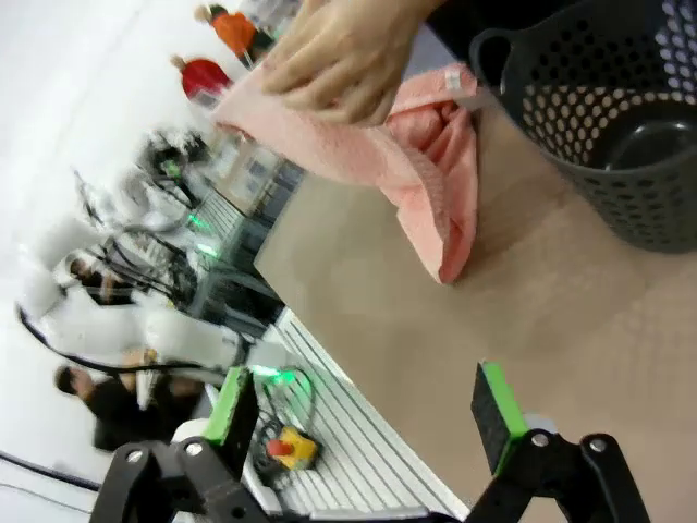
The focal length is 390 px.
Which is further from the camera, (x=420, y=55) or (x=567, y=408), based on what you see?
(x=420, y=55)

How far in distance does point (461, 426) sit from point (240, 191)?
6.386 ft

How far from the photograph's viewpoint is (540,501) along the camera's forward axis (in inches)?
13.35

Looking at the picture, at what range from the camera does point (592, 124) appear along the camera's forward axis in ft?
1.298

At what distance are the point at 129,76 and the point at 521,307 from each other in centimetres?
391.8

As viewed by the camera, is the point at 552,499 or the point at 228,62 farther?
the point at 228,62

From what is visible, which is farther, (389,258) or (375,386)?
(389,258)

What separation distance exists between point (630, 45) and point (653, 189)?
227 mm

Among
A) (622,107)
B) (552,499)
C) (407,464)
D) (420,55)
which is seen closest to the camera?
(552,499)

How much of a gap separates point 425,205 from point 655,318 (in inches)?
14.57

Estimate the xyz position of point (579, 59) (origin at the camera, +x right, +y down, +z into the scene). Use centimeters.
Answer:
(25.7, -23.6, 34.5)

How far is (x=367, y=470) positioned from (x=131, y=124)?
3.737 meters

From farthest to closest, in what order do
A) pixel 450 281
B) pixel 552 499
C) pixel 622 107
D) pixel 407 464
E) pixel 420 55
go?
pixel 420 55 → pixel 407 464 → pixel 450 281 → pixel 622 107 → pixel 552 499

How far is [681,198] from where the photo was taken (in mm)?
227

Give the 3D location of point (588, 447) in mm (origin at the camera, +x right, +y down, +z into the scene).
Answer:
(64, 48, 85)

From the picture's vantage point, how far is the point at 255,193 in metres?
2.020

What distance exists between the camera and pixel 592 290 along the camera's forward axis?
1.305ft

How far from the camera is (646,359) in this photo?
0.320 metres

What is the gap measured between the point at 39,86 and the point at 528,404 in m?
4.300

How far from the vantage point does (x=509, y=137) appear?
0.589m

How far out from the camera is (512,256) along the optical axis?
1.657 ft

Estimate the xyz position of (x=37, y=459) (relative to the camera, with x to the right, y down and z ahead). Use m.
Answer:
(-3.271, 1.983, 2.818)

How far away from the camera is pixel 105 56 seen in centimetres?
281.9
